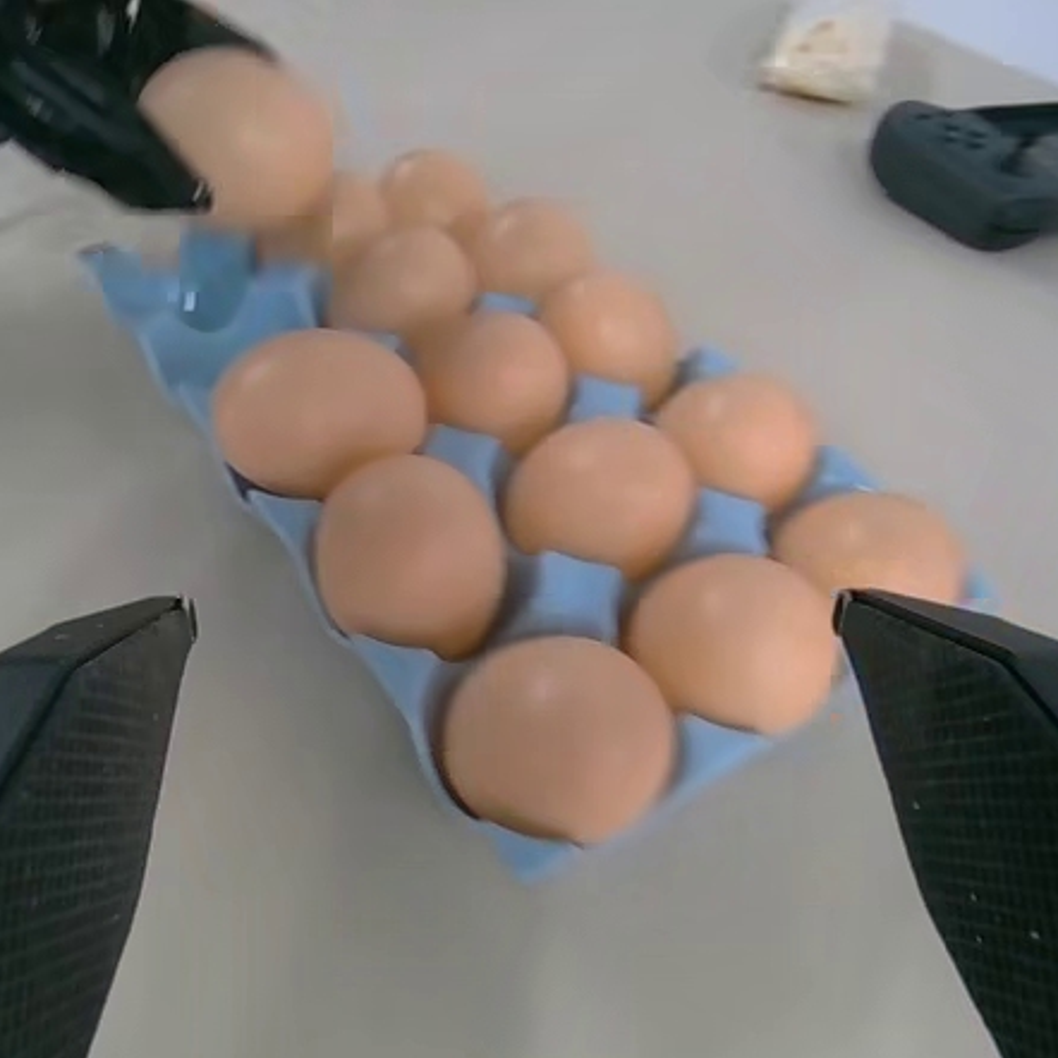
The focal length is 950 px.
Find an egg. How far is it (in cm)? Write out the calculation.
Pixel: (558, 750)
Opposite edges: (444, 718), (673, 756)
Size in pixels = sqrt((673 - 444)^2 + (756 - 718)^2) = 232 px
Real size: about 4.3 cm
Depth = focal length * real size / size in pixels = 950 * 4.3 / 232 = 17.6 cm
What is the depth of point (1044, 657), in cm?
7.4
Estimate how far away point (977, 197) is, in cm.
41.1
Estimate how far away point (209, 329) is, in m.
0.288
